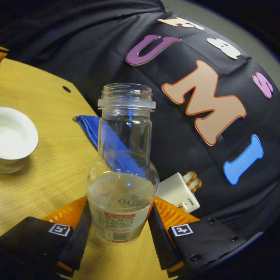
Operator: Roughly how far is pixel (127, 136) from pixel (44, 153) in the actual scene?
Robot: 23.8 cm
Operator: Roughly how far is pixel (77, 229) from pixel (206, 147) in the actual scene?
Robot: 56.6 cm
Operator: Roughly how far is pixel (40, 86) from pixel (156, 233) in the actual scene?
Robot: 64.7 cm
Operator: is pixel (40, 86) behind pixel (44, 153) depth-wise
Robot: yes
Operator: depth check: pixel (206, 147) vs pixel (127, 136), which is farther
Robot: pixel (206, 147)
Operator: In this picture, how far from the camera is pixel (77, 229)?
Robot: 6.0 cm
